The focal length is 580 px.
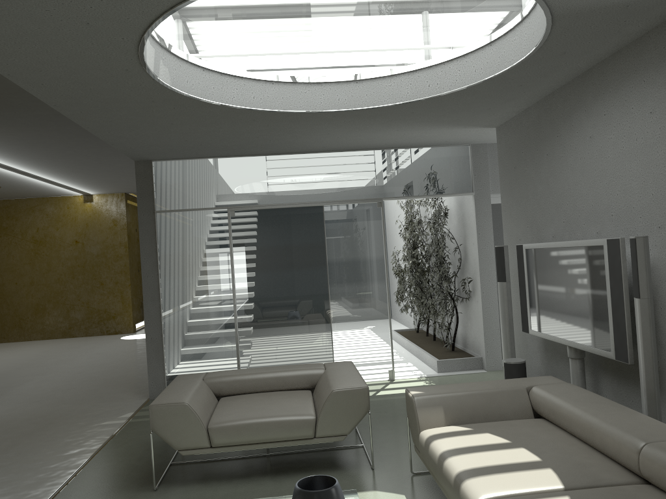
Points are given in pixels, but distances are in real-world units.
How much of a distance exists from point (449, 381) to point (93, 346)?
7958mm

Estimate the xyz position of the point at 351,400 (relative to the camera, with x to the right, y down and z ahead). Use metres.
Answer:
(0.13, 1.03, 3.91)

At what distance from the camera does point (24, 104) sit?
613 cm

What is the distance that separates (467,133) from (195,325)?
370cm

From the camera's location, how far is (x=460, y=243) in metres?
7.51

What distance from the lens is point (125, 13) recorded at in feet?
9.10

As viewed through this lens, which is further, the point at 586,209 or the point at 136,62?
the point at 586,209

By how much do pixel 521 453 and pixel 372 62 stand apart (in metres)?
3.06

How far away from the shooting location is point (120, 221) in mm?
13475

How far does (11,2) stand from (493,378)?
221 inches

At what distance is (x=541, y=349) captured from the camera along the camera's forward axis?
5264 mm

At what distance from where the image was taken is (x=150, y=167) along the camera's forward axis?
6.54 meters

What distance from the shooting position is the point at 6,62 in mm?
3286

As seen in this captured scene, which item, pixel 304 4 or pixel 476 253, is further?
pixel 476 253

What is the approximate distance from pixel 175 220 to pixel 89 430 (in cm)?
238

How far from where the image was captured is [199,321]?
258 inches

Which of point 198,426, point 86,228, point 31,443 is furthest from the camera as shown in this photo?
point 86,228

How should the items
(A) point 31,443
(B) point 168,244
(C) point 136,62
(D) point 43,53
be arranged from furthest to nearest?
(B) point 168,244
(A) point 31,443
(C) point 136,62
(D) point 43,53

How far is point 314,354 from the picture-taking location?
260 inches

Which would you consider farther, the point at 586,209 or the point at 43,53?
the point at 586,209

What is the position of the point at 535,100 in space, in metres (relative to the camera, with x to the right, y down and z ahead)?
(1.75, -1.29, 4.97)

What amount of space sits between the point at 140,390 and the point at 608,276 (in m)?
5.53

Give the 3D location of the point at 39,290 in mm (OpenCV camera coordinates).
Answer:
(-6771, 952, 13298)
